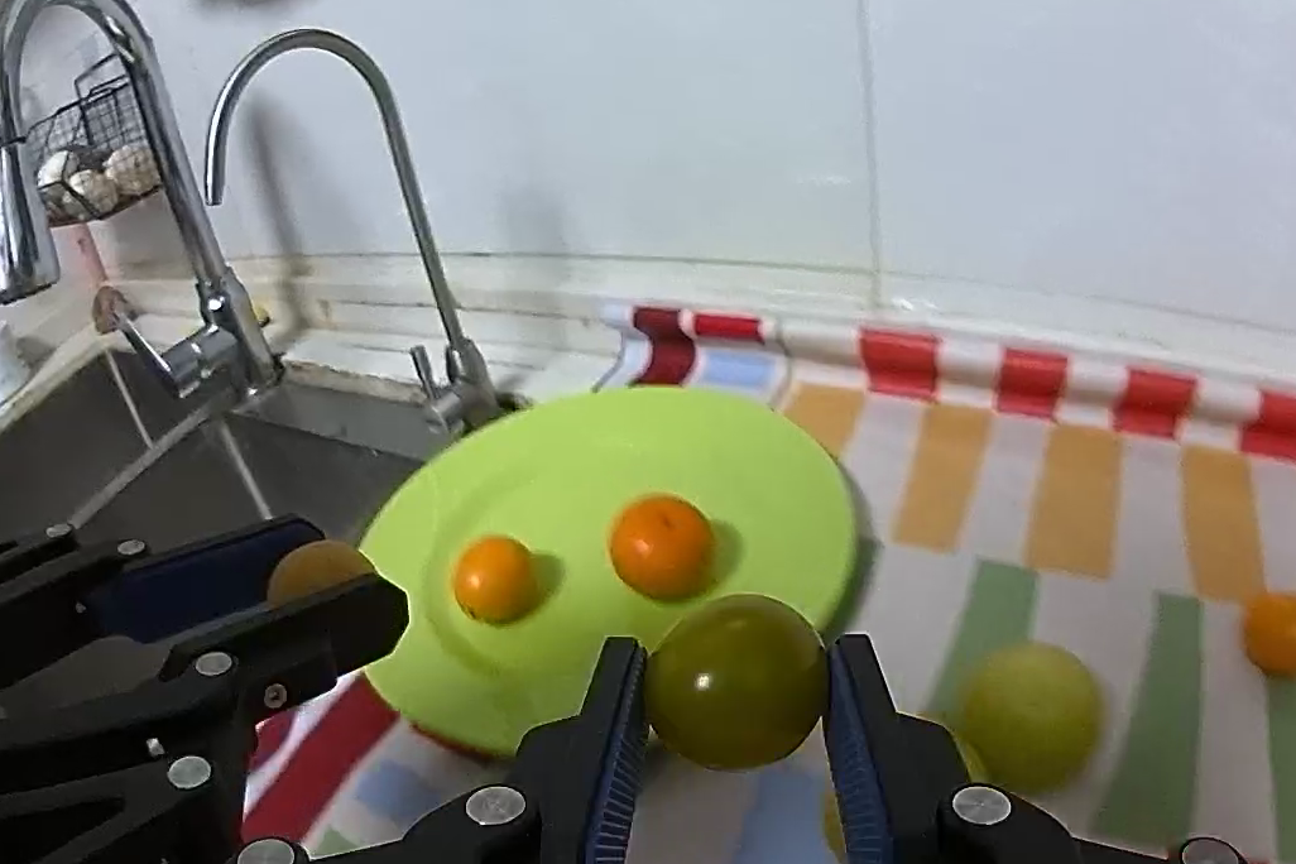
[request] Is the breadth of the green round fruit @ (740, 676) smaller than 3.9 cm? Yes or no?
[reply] yes
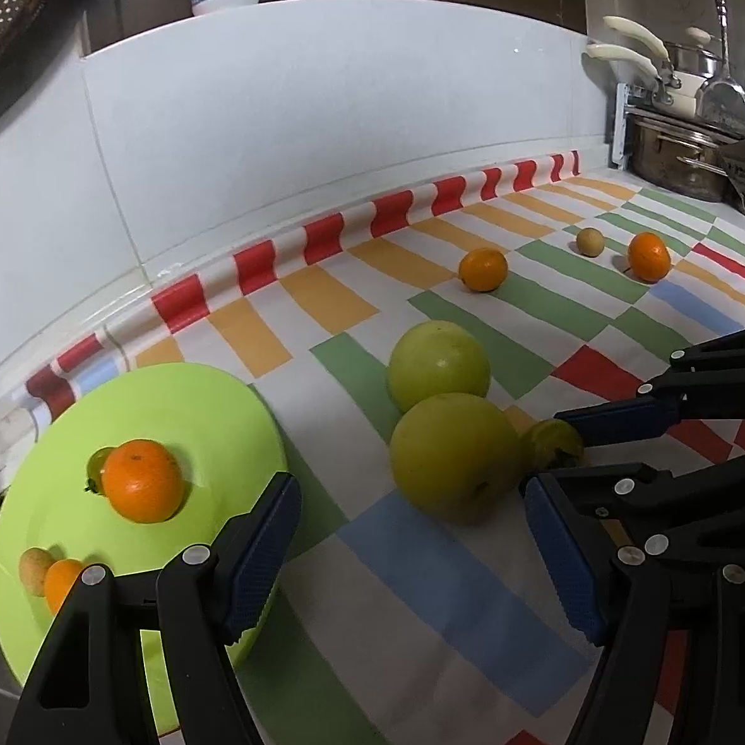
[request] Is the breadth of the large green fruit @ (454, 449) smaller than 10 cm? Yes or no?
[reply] yes
